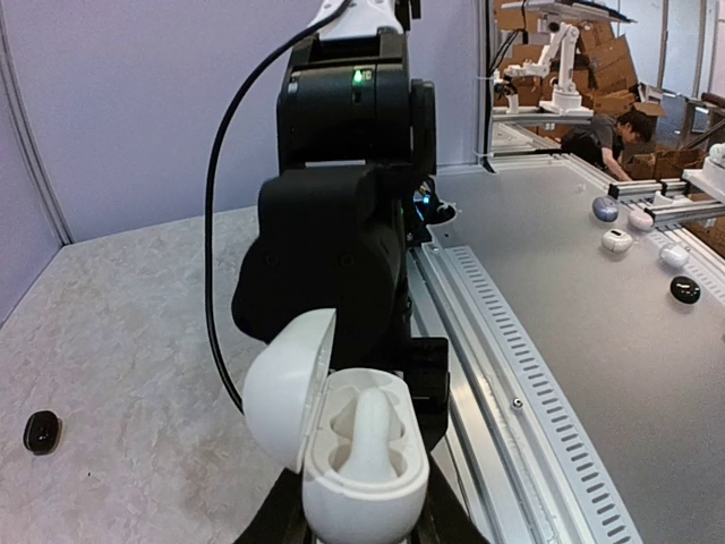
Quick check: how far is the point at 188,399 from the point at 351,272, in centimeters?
33.0
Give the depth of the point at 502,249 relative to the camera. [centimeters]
54.5
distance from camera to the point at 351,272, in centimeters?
13.0
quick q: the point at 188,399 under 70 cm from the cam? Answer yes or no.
yes
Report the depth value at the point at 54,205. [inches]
28.5
